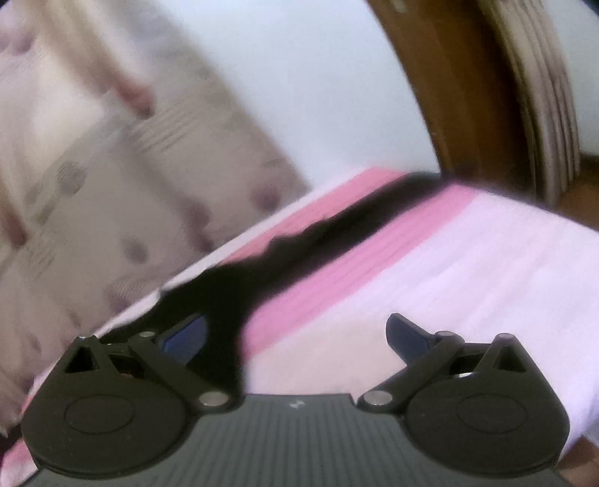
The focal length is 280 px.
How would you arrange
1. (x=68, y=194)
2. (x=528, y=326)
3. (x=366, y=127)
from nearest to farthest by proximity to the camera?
(x=528, y=326) → (x=68, y=194) → (x=366, y=127)

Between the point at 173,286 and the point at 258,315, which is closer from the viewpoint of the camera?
the point at 258,315

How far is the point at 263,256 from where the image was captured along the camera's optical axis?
0.464 meters

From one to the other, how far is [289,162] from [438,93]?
1.601 feet

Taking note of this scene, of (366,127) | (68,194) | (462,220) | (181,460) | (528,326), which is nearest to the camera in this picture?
(181,460)

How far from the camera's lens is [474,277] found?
0.708ft

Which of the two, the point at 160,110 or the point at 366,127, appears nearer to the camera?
the point at 160,110

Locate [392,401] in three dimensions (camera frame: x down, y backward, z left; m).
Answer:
(0.034, -0.054, -0.022)

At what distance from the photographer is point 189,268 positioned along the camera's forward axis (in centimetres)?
59.3

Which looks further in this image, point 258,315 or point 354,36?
point 354,36

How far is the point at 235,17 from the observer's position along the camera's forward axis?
43.7cm

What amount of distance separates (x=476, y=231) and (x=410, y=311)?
12.2 centimetres

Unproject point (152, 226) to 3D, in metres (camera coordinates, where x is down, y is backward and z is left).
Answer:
(-0.048, -0.540, 0.307)

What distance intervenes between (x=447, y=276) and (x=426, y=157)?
0.608m

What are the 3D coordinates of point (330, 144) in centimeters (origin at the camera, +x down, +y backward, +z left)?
(-23.6, -60.3, -7.5)

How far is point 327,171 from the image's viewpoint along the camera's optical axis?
0.625 meters

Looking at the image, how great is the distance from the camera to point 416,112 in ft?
2.130

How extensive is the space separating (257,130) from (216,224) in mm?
215

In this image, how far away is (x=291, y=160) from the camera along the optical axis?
23.06 inches

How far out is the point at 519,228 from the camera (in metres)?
0.221

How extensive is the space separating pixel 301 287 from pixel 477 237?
21.3 centimetres

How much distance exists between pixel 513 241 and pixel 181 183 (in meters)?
0.559

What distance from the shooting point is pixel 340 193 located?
1.714 ft
